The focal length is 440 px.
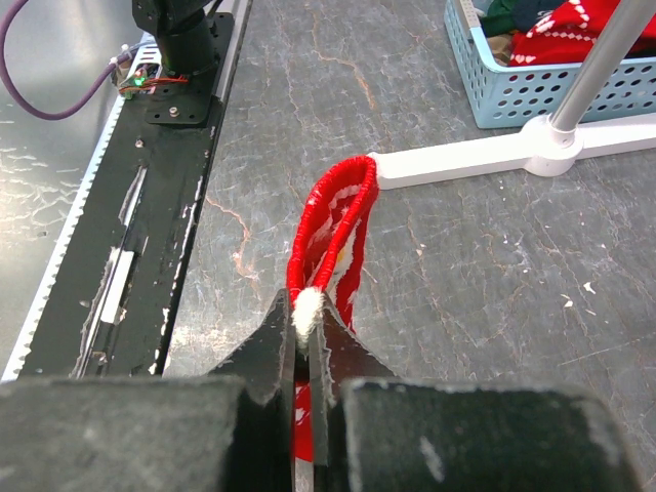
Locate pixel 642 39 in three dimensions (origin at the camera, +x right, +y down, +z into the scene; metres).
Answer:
(0.275, -0.181, 0.398)

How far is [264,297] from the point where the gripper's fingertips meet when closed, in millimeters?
241

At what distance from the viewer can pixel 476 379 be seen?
13.63 inches

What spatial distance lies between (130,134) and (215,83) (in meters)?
0.11

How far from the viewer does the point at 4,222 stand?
0.43 meters

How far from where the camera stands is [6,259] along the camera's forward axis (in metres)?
0.41

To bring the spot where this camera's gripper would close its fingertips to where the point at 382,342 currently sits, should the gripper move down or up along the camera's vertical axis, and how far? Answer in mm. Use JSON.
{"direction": "down", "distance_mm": 61}

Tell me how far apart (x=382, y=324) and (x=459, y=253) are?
0.321 ft

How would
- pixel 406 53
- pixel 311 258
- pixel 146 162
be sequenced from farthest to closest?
1. pixel 406 53
2. pixel 146 162
3. pixel 311 258

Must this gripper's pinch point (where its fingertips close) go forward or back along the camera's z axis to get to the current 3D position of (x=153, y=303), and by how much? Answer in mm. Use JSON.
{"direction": "forward", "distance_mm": 232}

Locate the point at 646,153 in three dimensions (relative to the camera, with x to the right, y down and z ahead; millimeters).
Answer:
(317, -92, 452)

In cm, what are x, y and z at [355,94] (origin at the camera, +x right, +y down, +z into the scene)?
(3.0, -17.1, 50.4)

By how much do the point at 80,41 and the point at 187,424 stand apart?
2.239ft

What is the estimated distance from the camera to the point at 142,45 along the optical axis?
0.56 metres

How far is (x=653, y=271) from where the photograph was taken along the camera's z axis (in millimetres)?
388

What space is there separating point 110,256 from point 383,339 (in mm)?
260

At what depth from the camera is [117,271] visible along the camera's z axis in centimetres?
39.7

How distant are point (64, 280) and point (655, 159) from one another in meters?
0.58

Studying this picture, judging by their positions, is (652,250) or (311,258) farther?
(652,250)

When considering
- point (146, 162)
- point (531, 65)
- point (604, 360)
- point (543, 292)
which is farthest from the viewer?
point (146, 162)

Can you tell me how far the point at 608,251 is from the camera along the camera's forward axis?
39.9cm

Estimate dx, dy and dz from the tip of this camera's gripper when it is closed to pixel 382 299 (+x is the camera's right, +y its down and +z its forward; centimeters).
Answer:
(5.4, 2.9, 23.1)

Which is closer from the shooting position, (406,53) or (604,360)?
(604,360)

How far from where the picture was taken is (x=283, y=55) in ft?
1.78

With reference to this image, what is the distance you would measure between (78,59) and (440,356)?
0.56 m

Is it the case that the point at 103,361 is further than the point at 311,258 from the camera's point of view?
Yes

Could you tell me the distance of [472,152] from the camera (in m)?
0.43
